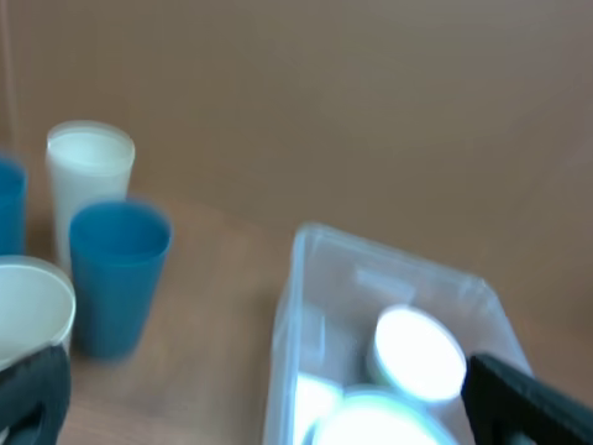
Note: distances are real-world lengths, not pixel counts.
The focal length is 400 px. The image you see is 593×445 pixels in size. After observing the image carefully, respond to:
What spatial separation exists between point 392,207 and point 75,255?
474mm

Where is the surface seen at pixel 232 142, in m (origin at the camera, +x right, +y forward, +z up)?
(-0.099, 0.614, 0.123)

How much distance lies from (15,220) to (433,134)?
20.87 inches

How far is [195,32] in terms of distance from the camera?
20.87 inches

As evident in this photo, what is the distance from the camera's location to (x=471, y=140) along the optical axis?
592 millimetres

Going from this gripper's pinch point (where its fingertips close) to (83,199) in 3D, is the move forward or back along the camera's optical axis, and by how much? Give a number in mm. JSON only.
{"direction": "forward", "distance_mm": 329}

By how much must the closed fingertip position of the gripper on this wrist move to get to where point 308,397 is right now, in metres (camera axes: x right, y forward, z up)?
(0.021, 0.391, -0.178)

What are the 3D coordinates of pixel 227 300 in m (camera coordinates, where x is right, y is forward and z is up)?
(-0.101, 0.583, -0.115)

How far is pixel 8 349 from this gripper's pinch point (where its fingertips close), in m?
0.334

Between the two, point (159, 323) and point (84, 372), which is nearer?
point (84, 372)

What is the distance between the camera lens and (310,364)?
53.0cm

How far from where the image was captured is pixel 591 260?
692 millimetres

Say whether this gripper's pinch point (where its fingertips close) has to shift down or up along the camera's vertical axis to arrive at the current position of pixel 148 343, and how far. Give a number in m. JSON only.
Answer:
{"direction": "down", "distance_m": 0.113}

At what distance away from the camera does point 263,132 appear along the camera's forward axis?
60.2 cm

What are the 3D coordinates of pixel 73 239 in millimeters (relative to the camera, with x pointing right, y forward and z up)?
(-201, 347, -15)

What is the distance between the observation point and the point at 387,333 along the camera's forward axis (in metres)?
0.535

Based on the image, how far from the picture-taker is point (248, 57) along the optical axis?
1.786ft

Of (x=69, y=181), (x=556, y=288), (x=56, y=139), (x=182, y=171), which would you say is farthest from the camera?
(x=556, y=288)

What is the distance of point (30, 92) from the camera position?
58.5 centimetres

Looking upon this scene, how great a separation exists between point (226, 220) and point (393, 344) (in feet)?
1.101

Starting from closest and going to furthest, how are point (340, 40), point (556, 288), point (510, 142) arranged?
1. point (340, 40)
2. point (510, 142)
3. point (556, 288)

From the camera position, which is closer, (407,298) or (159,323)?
(159,323)

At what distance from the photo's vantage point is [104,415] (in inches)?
15.39

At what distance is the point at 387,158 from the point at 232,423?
418mm

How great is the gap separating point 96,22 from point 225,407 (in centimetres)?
52.6

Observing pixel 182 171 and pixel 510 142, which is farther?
pixel 182 171

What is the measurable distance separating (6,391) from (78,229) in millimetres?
335
